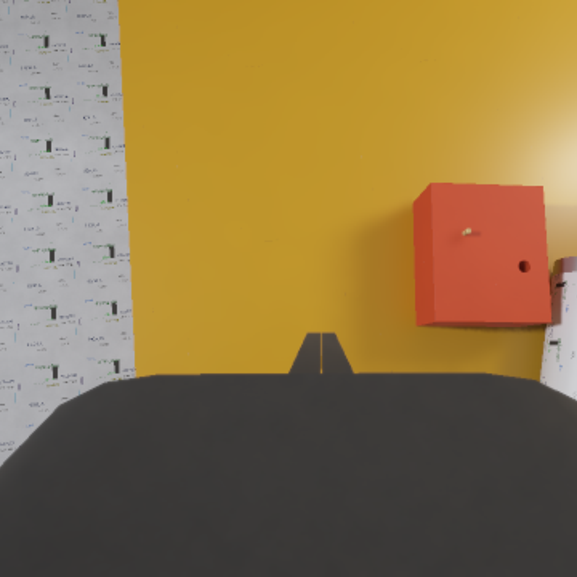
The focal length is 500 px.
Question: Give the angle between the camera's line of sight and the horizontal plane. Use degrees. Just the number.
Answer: 82

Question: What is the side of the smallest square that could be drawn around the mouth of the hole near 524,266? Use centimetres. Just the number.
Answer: 1.1

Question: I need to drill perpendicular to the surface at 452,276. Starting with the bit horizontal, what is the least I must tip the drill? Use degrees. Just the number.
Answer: 90

